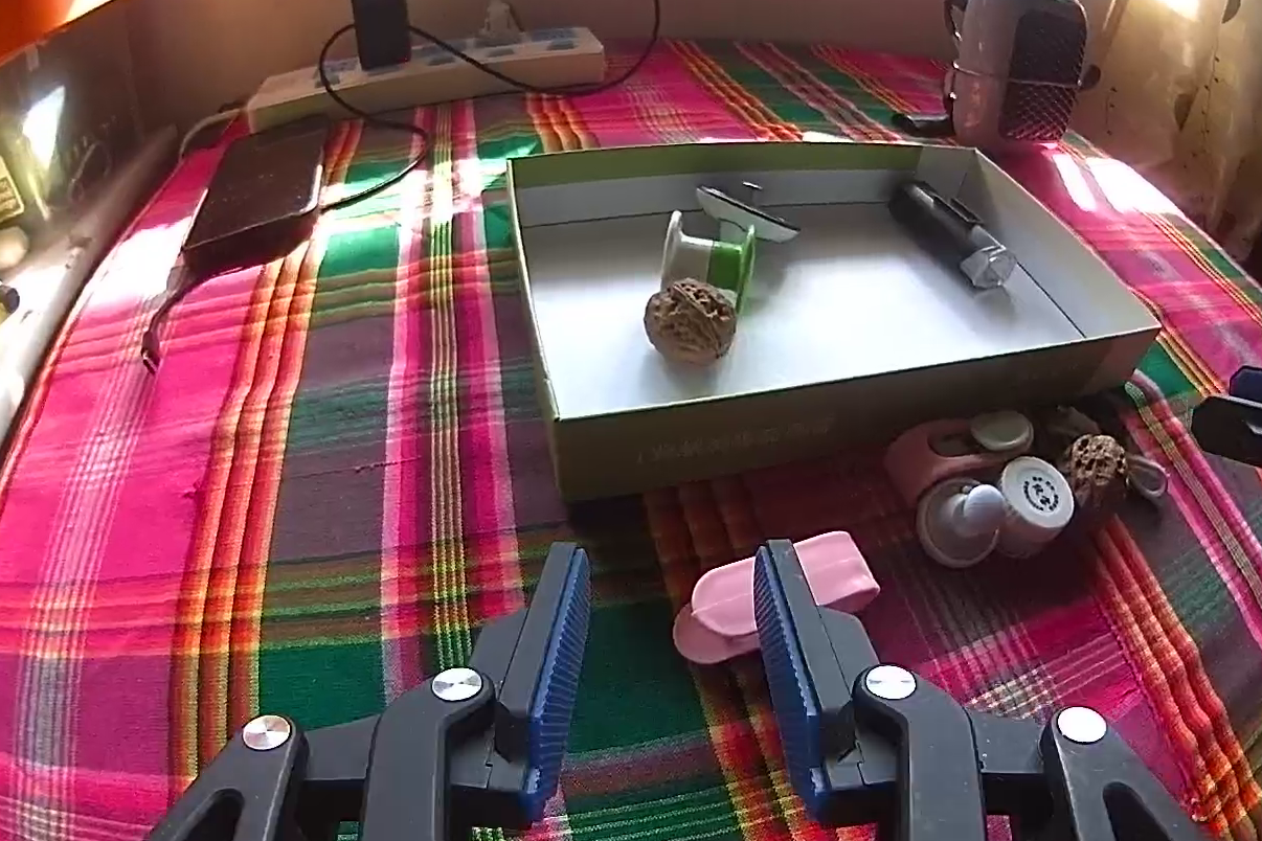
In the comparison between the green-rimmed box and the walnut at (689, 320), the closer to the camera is the walnut.
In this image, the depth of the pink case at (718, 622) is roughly 134 mm.
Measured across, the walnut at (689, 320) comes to 30 mm.
